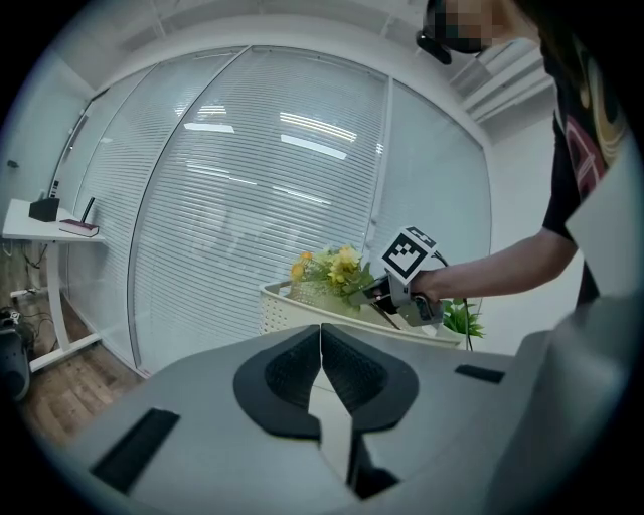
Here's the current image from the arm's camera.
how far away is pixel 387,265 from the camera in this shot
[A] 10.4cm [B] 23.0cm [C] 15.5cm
B
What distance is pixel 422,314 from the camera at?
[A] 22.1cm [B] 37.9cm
A
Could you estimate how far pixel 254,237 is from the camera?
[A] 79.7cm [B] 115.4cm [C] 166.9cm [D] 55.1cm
D
